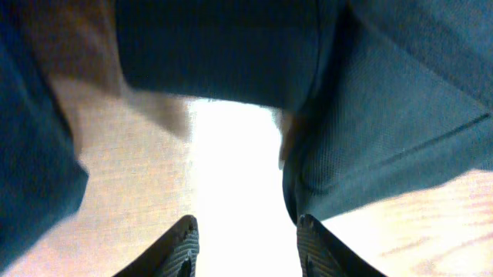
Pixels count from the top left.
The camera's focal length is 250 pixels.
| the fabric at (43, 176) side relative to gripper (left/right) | left |
